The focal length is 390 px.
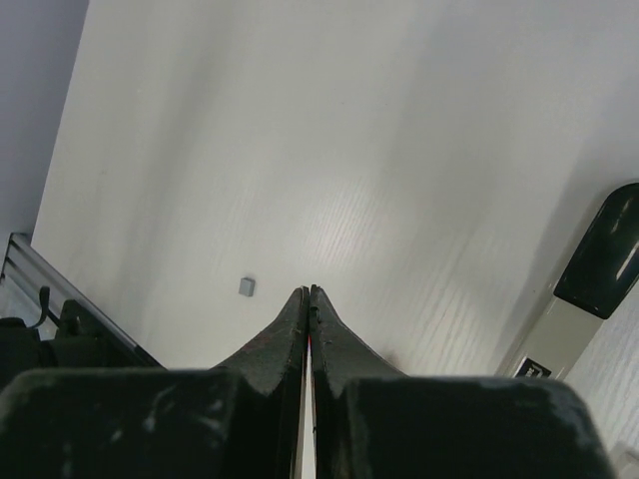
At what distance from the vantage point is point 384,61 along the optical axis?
0.305 m

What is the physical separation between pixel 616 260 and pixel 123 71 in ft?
1.786

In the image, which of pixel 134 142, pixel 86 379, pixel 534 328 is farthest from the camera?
pixel 134 142

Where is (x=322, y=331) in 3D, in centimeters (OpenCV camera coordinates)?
(0.1, 2.2, 9.8)

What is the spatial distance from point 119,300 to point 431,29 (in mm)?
437

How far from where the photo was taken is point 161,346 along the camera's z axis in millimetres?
425

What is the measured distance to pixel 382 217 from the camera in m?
0.300

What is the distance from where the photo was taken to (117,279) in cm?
47.4

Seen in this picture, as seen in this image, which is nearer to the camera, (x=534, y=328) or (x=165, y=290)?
(x=534, y=328)

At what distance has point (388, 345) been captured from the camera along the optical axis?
0.292 meters

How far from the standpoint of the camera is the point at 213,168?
1.305 feet

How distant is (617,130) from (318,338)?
0.237 metres

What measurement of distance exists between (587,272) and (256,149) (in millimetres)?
283

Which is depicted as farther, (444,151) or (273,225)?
(273,225)

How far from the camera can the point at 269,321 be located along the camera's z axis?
35.1 cm

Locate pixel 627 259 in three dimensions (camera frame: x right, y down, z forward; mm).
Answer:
(138, 8, 173)

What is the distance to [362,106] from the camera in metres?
0.313

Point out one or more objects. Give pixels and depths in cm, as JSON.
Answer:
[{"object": "staples", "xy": [246, 286], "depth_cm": 36.2}]
